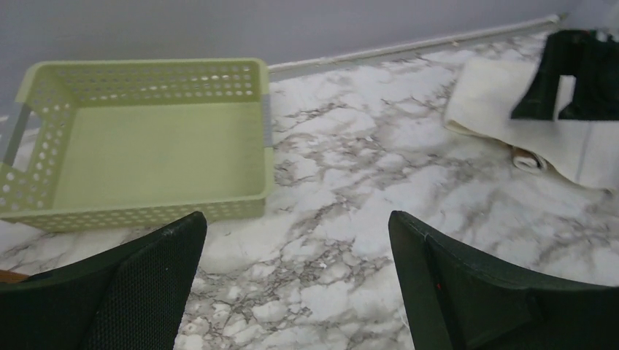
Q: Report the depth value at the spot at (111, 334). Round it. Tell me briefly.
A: About 8 centimeters from the camera.
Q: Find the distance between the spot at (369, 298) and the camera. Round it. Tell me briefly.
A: 38 centimeters, roughly.
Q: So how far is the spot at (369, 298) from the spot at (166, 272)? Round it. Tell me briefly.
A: roughly 32 centimeters
